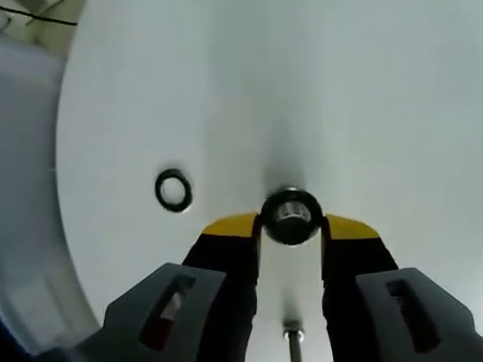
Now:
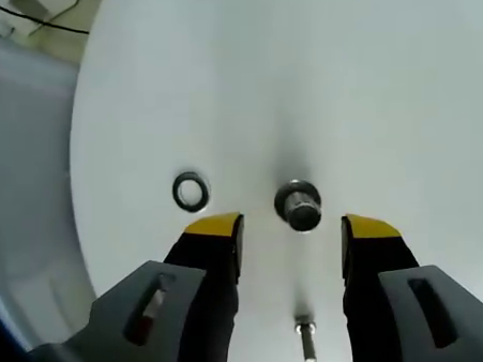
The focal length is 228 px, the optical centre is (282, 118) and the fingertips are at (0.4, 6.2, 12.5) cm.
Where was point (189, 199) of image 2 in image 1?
[172, 198]
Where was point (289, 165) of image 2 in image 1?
[281, 166]
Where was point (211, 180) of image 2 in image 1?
[195, 179]
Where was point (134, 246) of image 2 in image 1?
[121, 246]
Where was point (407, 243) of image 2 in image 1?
[386, 245]
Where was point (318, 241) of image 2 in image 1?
[310, 248]
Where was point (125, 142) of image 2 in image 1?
[109, 137]
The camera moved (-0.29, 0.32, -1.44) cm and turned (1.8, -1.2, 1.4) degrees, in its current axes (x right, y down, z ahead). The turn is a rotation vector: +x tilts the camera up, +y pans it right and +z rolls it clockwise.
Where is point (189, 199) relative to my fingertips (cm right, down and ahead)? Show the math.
Same point in image 1: (172, 198)
Lens distortion: too large to triangulate
Depth by eye ≈ 17.5 cm
Right of the camera ≈ -8.0 cm
Down from the camera ≈ 7.0 cm
Offset = (right, down, depth) - fingertips = (-8.0, 7.0, 17.5) - (0.4, 6.2, 12.5) = (-8.4, 0.8, 5.0) cm
Between the fingers? no
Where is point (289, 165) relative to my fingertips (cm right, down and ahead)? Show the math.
Same point in image 1: (281, 166)
Lens distortion: small
With the camera's turn undone = (281, 166) rotated by (-1.8, 1.2, -1.4) degrees = (287, 173)
Disparity in y = 173 - 165 = 8 px, too small to triangulate
Depth by eye ≈ 18.2 cm
Right of the camera = (x - centre x) · depth / focal length = (289 - 282) · 18.2 / 228 = 0.6 cm
Down from the camera = (y - centre y) · depth / focal length = (165 - 118) · 18.2 / 228 = 3.8 cm
Offset = (right, down, depth) - fingertips = (0.6, 3.8, 18.2) - (0.4, 6.2, 12.5) = (0.2, -2.4, 5.7) cm
Between the fingers? no
